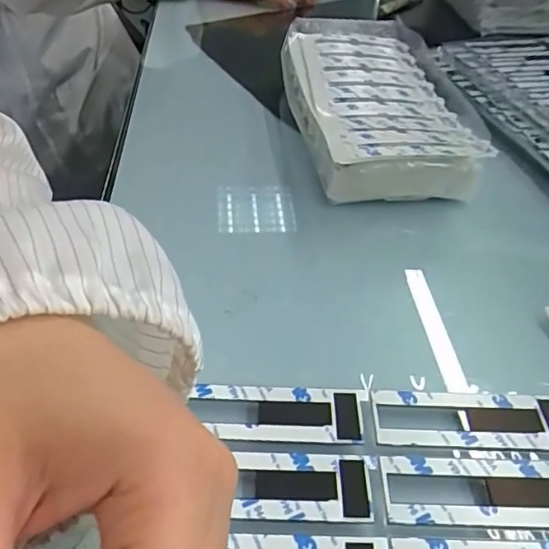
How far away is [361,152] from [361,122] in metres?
0.052

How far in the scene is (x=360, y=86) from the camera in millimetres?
418

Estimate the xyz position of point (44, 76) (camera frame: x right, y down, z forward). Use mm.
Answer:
(-347, -300, 832)

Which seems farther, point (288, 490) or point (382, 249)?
point (382, 249)

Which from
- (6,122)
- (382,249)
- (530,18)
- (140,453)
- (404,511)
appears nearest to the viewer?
(140,453)

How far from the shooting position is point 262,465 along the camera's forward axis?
0.726ft

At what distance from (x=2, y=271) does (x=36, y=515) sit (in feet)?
0.201

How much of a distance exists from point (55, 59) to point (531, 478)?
0.840 metres

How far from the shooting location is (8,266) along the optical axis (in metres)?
0.146

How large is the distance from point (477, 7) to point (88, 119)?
654 millimetres

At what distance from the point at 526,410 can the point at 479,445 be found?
0.106 feet

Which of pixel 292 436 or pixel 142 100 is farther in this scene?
pixel 142 100

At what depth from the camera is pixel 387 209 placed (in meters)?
0.365

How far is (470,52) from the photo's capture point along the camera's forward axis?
494 mm

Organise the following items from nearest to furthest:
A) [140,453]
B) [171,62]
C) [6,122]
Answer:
[140,453], [6,122], [171,62]

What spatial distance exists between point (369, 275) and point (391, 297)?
25 mm

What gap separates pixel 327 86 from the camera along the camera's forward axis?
41.8cm

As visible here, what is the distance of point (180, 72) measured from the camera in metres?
0.639

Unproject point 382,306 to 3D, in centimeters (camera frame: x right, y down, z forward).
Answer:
(8.5, 2.5, 43.6)

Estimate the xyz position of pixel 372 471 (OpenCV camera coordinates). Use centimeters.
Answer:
(3.9, 8.0, 22.2)

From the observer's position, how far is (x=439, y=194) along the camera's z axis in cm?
35.8

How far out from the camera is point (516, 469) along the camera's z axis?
223mm

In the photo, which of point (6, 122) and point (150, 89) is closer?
point (6, 122)
